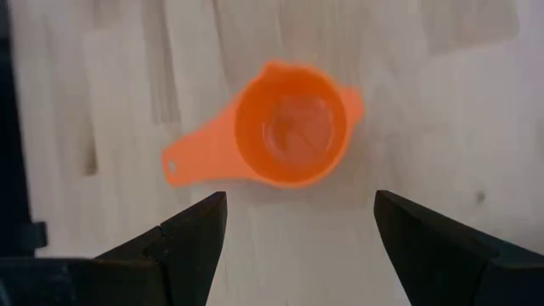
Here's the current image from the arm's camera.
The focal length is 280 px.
### Tell me if the flat handle at pixel (200, 157) is further right than the fingers.
nope

### how far ahead of the gripper tips is the flat handle at pixel (200, 157) along its axis
approx. 7.3 centimetres

### From fingertips to the orange cup at pixel (291, 127), what's the distance?
approx. 9.4 centimetres

